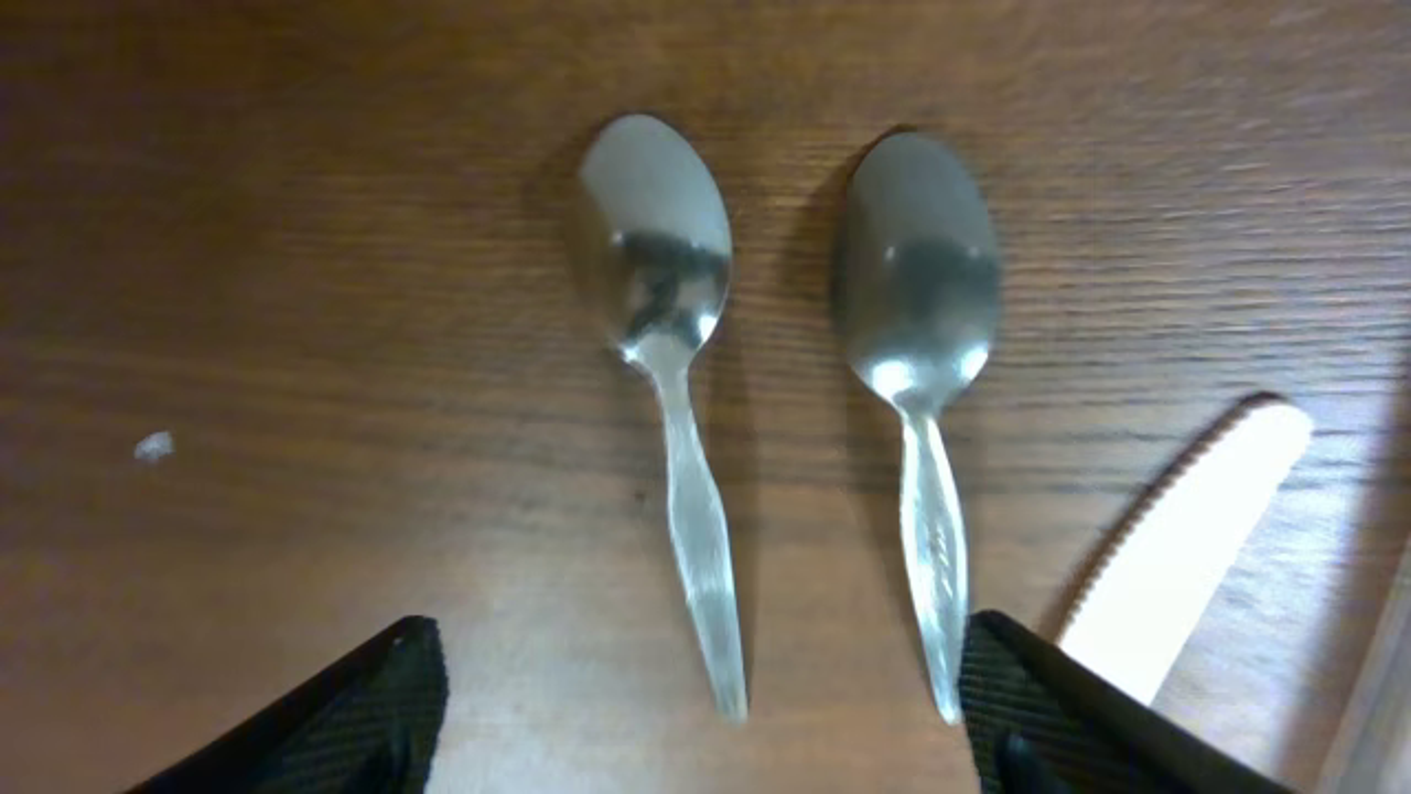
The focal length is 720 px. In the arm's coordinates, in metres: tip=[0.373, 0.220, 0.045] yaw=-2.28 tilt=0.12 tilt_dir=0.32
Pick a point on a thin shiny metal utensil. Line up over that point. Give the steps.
Thin shiny metal utensil: pixel (649, 228)
Spot straight below the gripper: (731, 456)
Gap right in the picture ≈ -0.015 m
Gap up in the picture ≈ 0.048 m
Picture right, in the arm's axes = (cos(yaw), sin(yaw)) = (cos(-2.28), sin(-2.28)) = (-0.651, -0.759)
Picture up, in the arm's axes = (-sin(yaw), cos(yaw)) = (0.759, -0.651)
Move = gap right · picture right + gap up · picture up = -0.015 · (-0.651, -0.759) + 0.048 · (0.759, -0.651) = (0.046, -0.020) m
Goal = tip + move = (0.373, 0.220) + (0.046, -0.020) = (0.419, 0.200) m
Length of the move = √(0.046² + (-0.020)²) = 0.050 m
Lined up before the move (within 0.02 m)? 0.050 ≥ 0.02, so no
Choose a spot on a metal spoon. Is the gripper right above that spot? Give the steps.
Metal spoon: pixel (918, 250)
Spot straight below the gripper: (731, 456)
Gap right in the picture ≈ 0.030 m
Gap up in the picture ≈ 0.046 m
Picture right, in the arm's axes = (cos(yaw), sin(yaw)) = (cos(-2.28), sin(-2.28)) = (-0.651, -0.759)
Picture up, in the arm's axes = (-sin(yaw), cos(yaw)) = (0.759, -0.651)
Move = gap right · picture right + gap up · picture up = 0.030 · (-0.651, -0.759) + 0.046 · (0.759, -0.651) = (0.015, -0.053) m
Goal = tip + move = (0.373, 0.220) + (0.015, -0.053) = (0.388, 0.167) m
Length of the move = √(0.015² + (-0.053)²) = 0.055 m
Lined up (within 0.02 m)? 0.055 ≥ 0.02, so no
